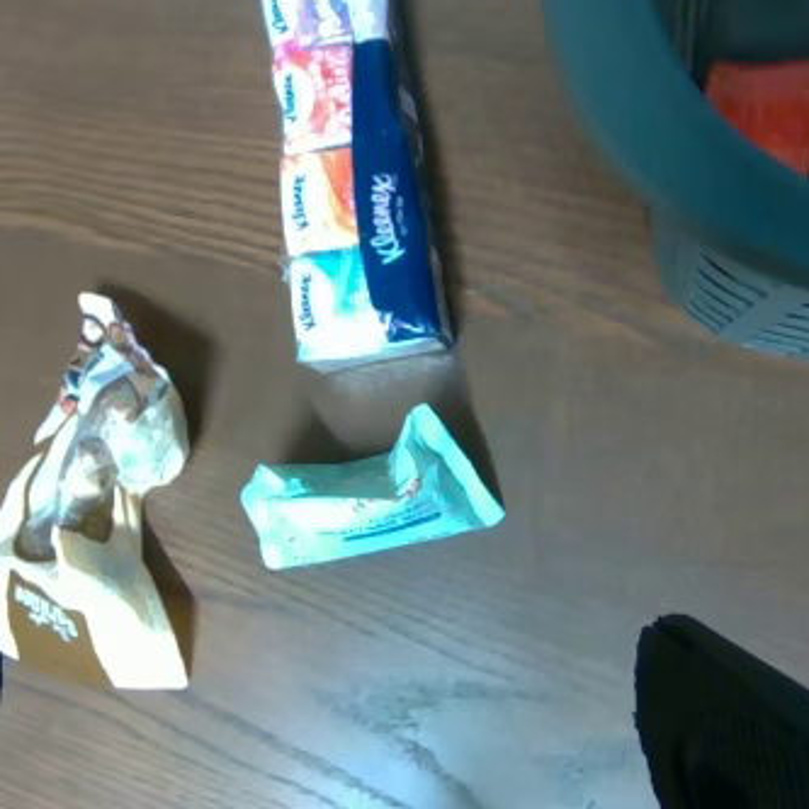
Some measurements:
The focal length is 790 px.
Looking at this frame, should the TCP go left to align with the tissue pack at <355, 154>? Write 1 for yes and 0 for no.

0

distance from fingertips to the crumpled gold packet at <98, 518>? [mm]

About 369 millimeters.

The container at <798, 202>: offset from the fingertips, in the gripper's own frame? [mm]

Right by 85 millimeters, up by 38 millimeters and forward by 66 millimeters.

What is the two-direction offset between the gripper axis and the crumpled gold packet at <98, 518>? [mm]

Left by 122 millimeters and down by 195 millimeters.

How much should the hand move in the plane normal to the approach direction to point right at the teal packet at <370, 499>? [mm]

Right by 26 millimeters and down by 146 millimeters.

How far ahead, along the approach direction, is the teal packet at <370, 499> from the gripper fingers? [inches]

About 9.4 inches.

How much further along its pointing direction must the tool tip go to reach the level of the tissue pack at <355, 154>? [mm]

About 330 millimeters.

